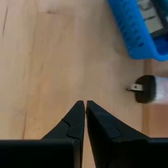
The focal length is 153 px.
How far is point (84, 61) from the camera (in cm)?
18.0
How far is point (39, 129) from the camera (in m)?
0.167
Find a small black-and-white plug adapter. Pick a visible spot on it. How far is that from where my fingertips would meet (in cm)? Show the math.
Where the fingertips would meet: at (88, 108), depth ≈ 10.9 cm
Small black-and-white plug adapter: at (154, 90), depth ≈ 15.7 cm
Forward = object depth − fingertip depth = 15.7 − 10.9 = 4.8 cm
Right of the fingertips ≈ 7.4 cm
Down from the fingertips ≈ -1.0 cm
Total distance = √(forward² + right² + down²) = √(4.8² + 7.4² + (-1.0)²) = 8.9 cm
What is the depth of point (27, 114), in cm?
16.7
